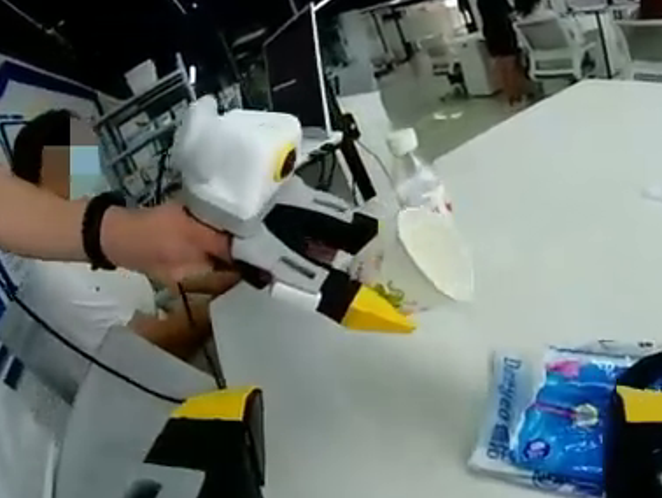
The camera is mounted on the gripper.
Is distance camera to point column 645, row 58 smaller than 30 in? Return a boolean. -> false
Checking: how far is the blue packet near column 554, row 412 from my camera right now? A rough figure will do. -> 8 in
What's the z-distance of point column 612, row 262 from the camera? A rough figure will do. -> 12 in
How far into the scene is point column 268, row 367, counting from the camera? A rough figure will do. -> 17 in
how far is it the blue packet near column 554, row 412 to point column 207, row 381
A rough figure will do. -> 15 in
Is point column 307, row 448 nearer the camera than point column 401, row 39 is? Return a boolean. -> true
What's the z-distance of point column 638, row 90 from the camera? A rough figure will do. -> 25 in
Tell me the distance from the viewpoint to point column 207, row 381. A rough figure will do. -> 17 in
